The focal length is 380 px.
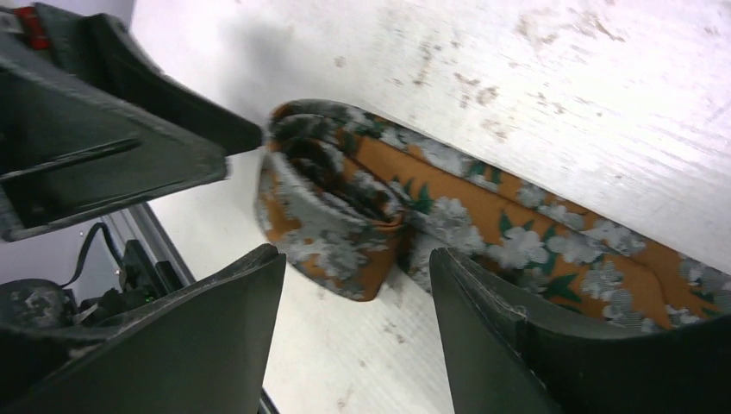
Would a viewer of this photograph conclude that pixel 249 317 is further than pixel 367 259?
No

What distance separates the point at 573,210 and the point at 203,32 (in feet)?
1.123

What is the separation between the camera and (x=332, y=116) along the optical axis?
8.30 inches

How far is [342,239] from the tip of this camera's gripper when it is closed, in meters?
0.030

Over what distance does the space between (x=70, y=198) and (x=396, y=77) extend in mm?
163

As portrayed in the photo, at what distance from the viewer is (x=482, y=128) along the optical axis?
174mm

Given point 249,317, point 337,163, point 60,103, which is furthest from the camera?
point 337,163

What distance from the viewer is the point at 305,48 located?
252 millimetres

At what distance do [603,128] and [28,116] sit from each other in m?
0.220

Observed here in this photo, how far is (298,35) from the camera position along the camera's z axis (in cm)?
25.6

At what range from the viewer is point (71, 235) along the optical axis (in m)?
0.580

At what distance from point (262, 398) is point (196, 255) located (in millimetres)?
146

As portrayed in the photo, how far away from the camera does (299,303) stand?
260mm

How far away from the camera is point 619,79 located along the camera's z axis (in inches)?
5.49

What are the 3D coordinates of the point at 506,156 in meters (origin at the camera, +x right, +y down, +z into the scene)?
(0.064, -0.022, 0.167)

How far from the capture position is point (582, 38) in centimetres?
14.7

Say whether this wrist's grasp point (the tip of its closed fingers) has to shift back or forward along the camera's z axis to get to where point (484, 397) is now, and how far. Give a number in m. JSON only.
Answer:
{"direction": "back", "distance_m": 0.062}

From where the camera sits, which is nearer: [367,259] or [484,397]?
[484,397]

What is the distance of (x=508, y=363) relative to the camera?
0.072 meters

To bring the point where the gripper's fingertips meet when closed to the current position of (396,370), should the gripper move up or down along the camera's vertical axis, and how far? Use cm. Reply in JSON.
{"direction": "down", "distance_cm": 7.3}

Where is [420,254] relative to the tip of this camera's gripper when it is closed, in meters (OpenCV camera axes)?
(0.032, 0.006, 0.042)

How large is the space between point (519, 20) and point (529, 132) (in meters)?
0.050

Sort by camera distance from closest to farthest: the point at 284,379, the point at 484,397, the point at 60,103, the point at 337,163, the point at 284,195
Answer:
the point at 484,397 → the point at 60,103 → the point at 284,195 → the point at 337,163 → the point at 284,379

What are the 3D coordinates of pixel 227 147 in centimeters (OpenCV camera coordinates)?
(-8.9, -3.8, 24.4)

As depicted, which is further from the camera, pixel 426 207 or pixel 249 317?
pixel 426 207

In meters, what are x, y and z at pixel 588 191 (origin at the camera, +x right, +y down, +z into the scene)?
(0.089, -0.006, 0.147)

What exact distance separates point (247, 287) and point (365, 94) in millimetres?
147
